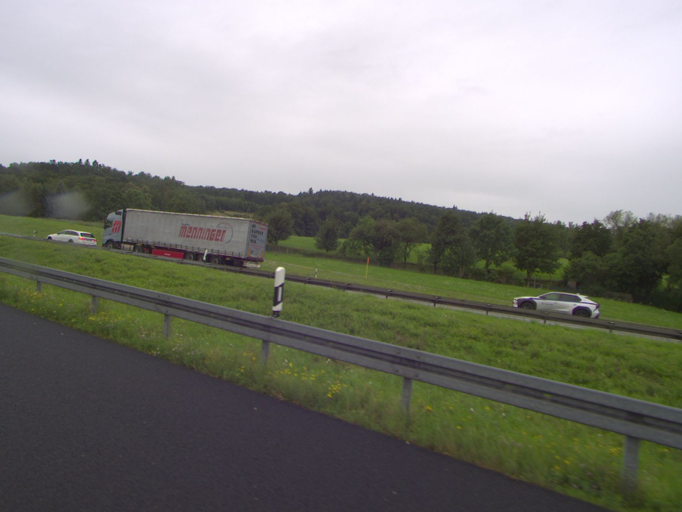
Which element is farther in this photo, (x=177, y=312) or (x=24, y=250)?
(x=24, y=250)

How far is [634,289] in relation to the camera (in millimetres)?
66791

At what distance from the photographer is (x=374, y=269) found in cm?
5744

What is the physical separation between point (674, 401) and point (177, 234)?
34.3 m

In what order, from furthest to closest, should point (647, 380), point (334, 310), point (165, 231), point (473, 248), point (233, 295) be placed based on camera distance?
1. point (473, 248)
2. point (165, 231)
3. point (233, 295)
4. point (334, 310)
5. point (647, 380)

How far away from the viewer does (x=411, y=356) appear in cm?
825

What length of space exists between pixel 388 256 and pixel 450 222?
10.9 metres

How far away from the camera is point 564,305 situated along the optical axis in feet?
83.8

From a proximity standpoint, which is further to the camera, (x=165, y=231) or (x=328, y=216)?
(x=328, y=216)

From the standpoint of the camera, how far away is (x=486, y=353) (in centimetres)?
792

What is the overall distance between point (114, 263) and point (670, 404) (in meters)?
15.5

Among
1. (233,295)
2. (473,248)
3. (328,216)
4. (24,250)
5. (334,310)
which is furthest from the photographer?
(328,216)

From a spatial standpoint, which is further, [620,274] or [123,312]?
[620,274]

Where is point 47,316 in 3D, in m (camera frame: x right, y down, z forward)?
(-5.33, 1.06, 7.37)

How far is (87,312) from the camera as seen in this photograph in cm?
748

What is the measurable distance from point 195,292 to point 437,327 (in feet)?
21.0

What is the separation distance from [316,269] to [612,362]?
41975 millimetres

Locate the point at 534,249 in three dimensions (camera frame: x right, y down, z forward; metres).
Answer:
(31.72, -1.00, 70.78)

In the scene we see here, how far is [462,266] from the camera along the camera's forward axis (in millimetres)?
65472

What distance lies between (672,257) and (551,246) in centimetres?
1647

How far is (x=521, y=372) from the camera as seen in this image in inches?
288

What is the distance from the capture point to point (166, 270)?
14.2 m

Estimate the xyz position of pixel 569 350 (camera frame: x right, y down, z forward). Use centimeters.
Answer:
(440, 175, 831)
